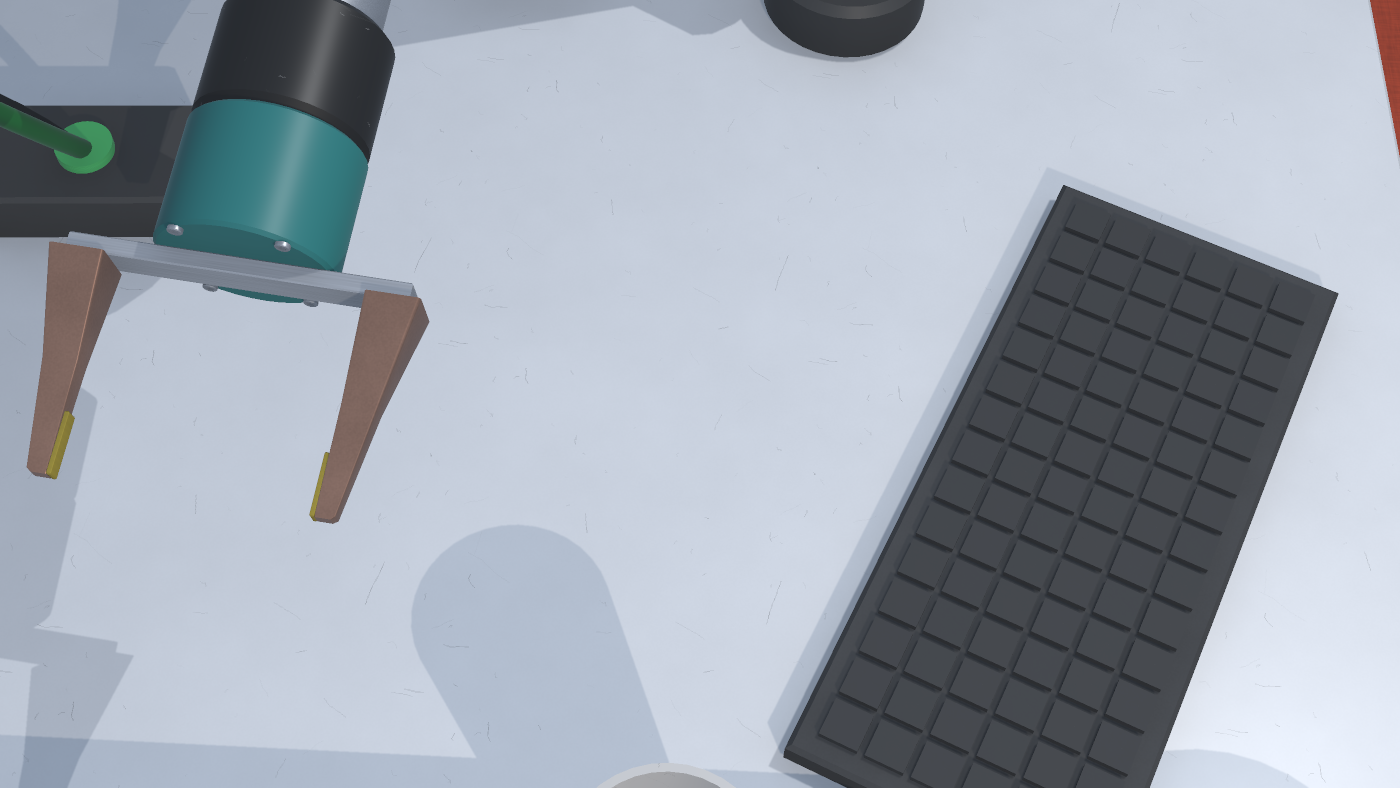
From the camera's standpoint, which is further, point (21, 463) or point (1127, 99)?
point (1127, 99)

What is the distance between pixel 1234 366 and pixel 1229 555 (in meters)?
0.09

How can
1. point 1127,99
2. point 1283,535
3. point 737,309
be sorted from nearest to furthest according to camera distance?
point 1283,535 → point 737,309 → point 1127,99

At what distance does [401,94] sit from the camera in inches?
34.43

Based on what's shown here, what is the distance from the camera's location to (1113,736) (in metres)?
0.70

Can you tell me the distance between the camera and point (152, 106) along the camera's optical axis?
2.724 ft

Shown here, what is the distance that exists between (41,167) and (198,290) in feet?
0.28

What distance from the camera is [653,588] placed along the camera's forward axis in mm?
747

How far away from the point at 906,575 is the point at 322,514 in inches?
10.59

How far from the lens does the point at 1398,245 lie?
84.3 cm

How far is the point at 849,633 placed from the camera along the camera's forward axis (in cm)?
72.4

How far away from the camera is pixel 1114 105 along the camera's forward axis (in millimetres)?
881

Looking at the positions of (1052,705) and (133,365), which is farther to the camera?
(133,365)

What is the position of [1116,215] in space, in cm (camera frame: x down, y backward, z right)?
(-8.0, -83.1, 18.8)

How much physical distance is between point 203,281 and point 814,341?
30.4 centimetres

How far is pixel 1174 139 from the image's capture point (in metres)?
0.87

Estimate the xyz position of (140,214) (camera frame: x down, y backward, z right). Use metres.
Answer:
(-0.079, -0.813, -0.247)

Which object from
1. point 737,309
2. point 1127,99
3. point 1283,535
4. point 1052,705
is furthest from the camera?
point 1127,99

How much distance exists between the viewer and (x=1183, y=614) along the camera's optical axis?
2.390 ft

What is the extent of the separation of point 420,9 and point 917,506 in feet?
1.17

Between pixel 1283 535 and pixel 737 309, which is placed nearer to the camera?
pixel 1283 535

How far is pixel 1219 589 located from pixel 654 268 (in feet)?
0.92

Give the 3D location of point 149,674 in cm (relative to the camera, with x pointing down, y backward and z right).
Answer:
(11.0, -72.4, -21.6)
